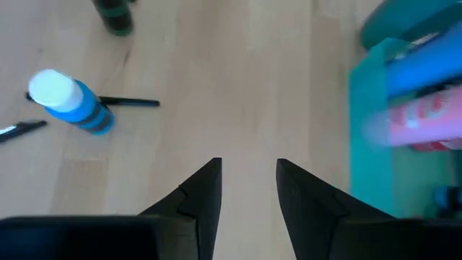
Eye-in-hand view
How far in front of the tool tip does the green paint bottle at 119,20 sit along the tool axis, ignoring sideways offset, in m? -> 0.183 m or so.
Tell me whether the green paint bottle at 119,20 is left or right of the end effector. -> For the green paint bottle at 119,20, it's left.
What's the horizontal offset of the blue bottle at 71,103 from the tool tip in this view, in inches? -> About 5.0 in to the left.
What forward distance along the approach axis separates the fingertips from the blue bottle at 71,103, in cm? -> Looks like 6.9 cm.
